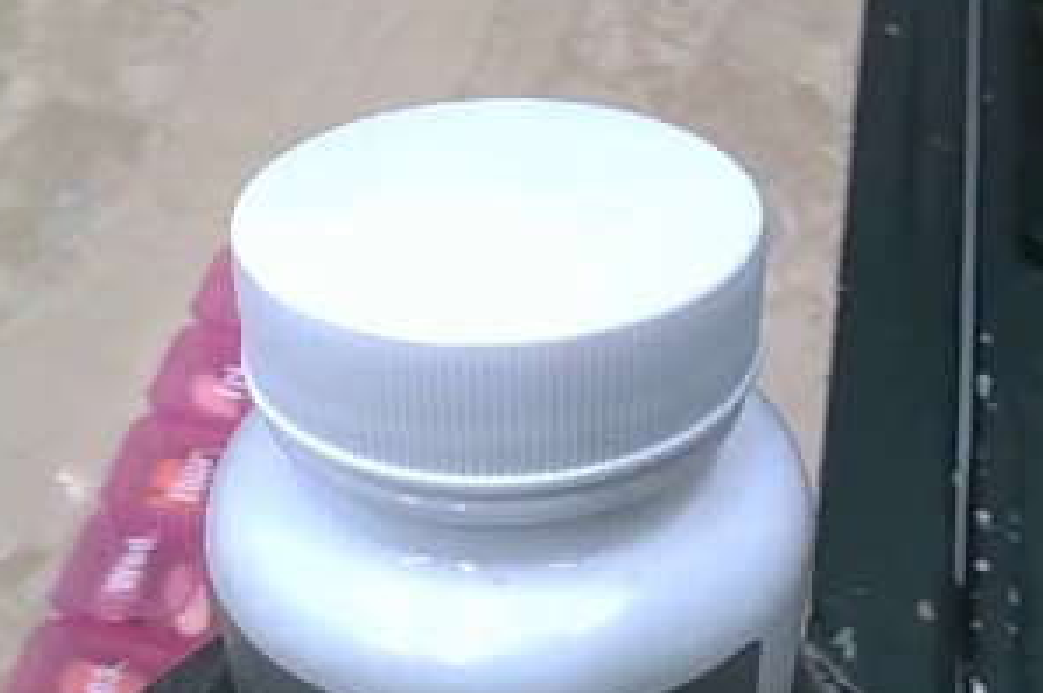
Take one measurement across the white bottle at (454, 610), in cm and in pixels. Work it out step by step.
Real size: about 4.4 cm
Opposite edges: (222, 610), (803, 610)
Size in pixels = 803 - 222 = 581 px
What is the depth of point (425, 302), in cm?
8.5
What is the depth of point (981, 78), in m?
0.442
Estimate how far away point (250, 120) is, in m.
0.421
